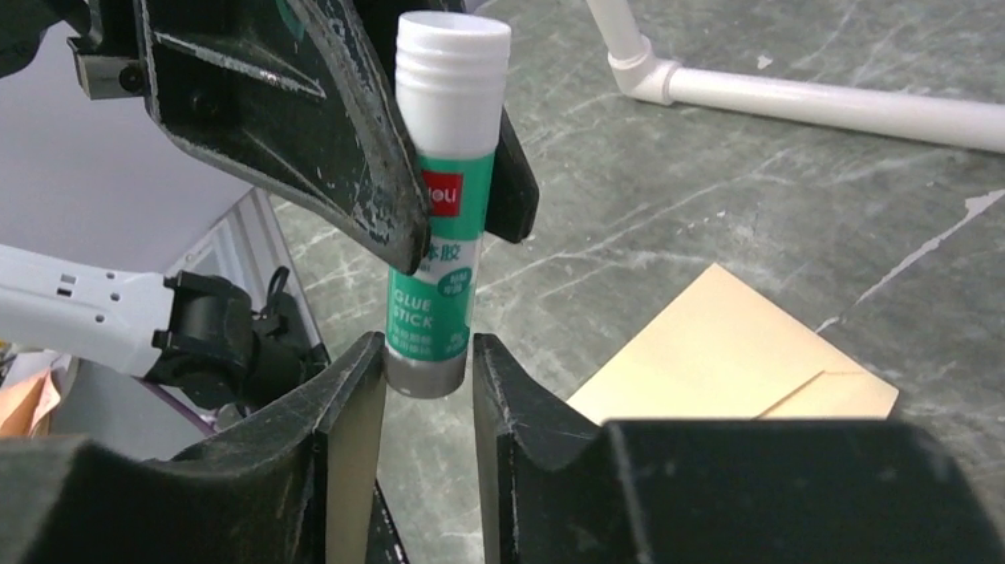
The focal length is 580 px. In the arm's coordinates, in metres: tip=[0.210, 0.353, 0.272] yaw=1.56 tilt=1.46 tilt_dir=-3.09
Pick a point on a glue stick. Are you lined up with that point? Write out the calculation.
Glue stick: pixel (452, 44)
Going straight down, the gripper lands at: (664, 512)
Gap right in the image ≈ 0.045 m (as if seen from straight overhead; perspective puts the point's pixel left of the landing spot)
Gap up in the image ≈ 0.016 m
Image right, in the arm's axes = (cos(yaw), sin(yaw)) = (cos(1.56), sin(1.56)) = (0.011, 1.000)
Image up, in the arm's axes = (-sin(yaw), cos(yaw)) = (-1.000, 0.011)
Move = gap right × image right + gap up × image up = 0.045 × (0.011, 1.000) + 0.016 × (-1.000, 0.011) = (-0.016, 0.045) m
New position = tip + move = (0.210, 0.353) + (-0.016, 0.045) = (0.194, 0.398) m
Distance to move = √((-0.016)² + 0.045²) = 0.048 m
Lined up (within 0.02 m)? 0.048 ≥ 0.02, so no
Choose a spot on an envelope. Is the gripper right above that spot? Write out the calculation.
Envelope: pixel (721, 361)
Going straight down, the gripper lands at: (664, 512)
Gap right in the image ≈ 0.052 m
Gap up in the image ≈ 0.084 m
Image right, in the arm's axes = (cos(yaw), sin(yaw)) = (cos(1.56), sin(1.56)) = (0.011, 1.000)
Image up, in the arm's axes = (-sin(yaw), cos(yaw)) = (-1.000, 0.011)
Move = gap right × image right + gap up × image up = 0.052 × (0.011, 1.000) + 0.084 × (-1.000, 0.011) = (-0.083, 0.053) m
New position = tip + move = (0.210, 0.353) + (-0.083, 0.053) = (0.127, 0.406) m
Distance to move = √((-0.083)² + 0.053²) = 0.098 m
Lined up (within 0.02 m)? 0.098 ≥ 0.02, so no
